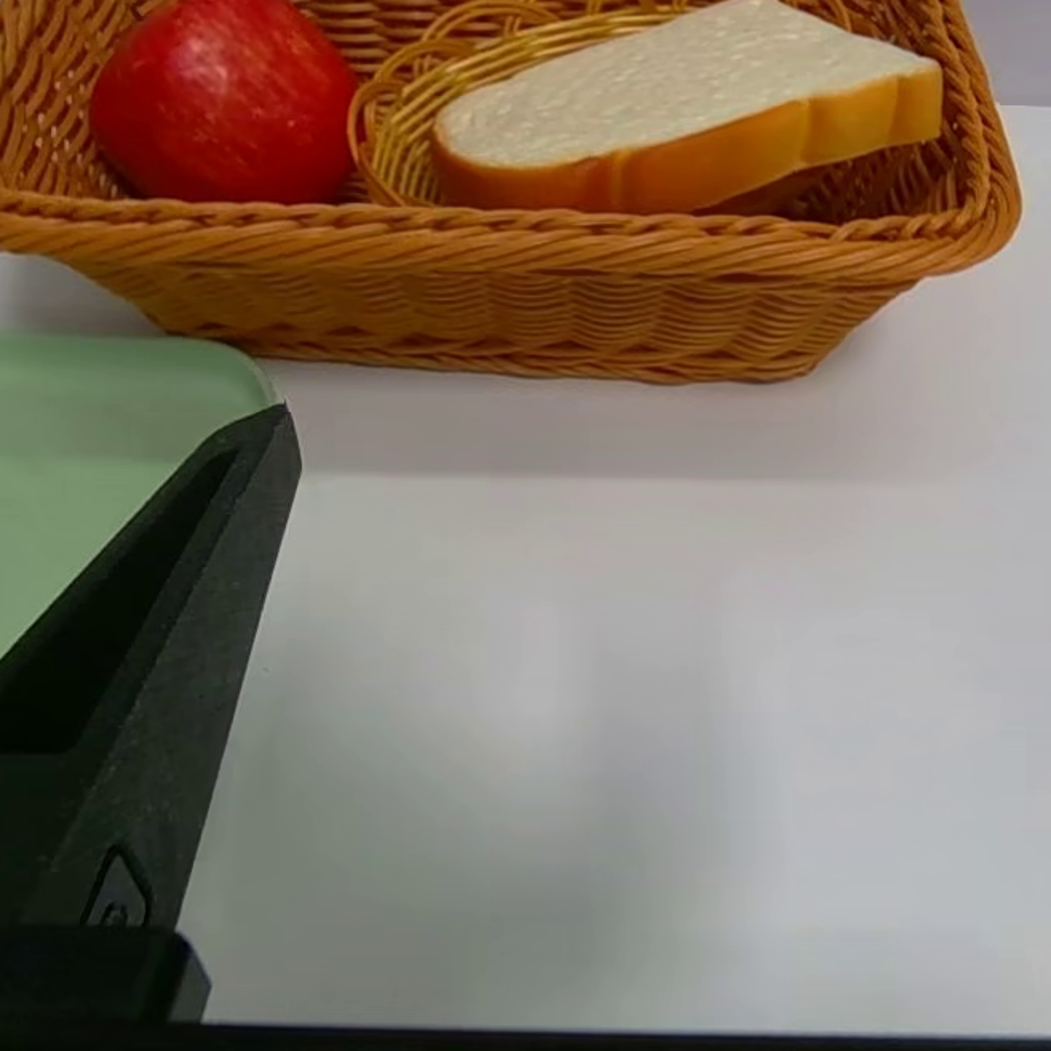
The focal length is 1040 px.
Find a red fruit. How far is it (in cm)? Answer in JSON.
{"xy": [226, 87], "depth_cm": 29.8}
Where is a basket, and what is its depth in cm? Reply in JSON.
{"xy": [481, 289], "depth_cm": 29.5}
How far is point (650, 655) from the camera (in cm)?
29.4
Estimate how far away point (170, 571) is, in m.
0.098
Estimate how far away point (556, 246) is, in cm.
26.2
